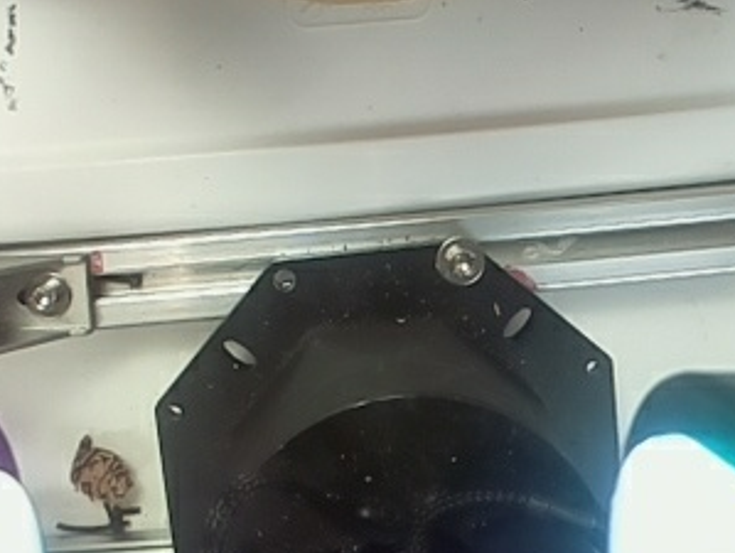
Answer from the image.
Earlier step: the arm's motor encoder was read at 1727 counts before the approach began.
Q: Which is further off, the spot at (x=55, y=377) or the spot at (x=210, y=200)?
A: spot at (x=55, y=377)
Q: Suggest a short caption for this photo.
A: A dark plate with a shiny screw sits against a metal rail on a pale surface.
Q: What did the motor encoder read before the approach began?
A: It read 1727 counts.
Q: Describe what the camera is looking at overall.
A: A long metal rail runs across a whitish surface, with a metal bracket bolted on at the left. A dark plate with cut corners, holes and slots sits over the rail, with a shiny screw at its upper edge. Bright, rounded shapes show at the left and right edges of the view.
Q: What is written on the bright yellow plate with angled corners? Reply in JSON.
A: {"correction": "The plate with angled corners is black, not yellow", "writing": "none can be seen on it"}
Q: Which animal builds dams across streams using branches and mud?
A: The beaver
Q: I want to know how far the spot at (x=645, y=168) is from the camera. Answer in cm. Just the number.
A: 29
